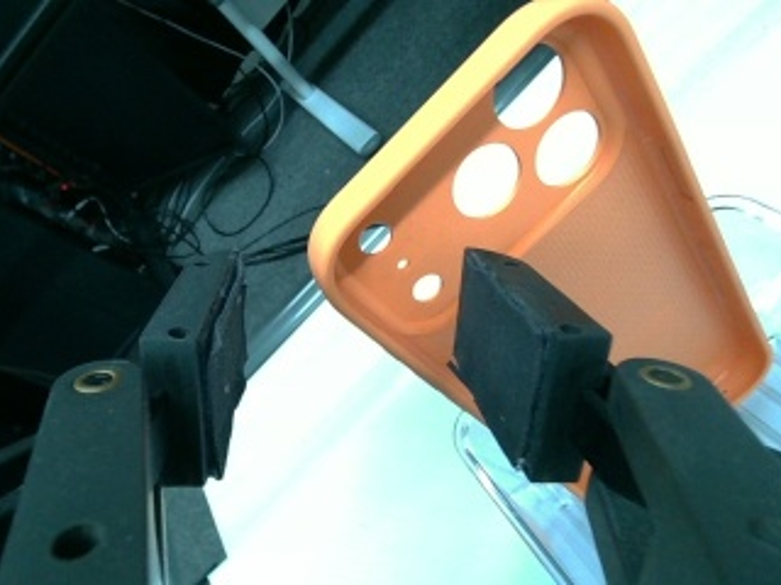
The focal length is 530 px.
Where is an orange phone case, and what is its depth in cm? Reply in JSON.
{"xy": [608, 225], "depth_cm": 12.5}
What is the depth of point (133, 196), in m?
1.738
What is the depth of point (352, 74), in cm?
147.4
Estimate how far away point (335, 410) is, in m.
0.285
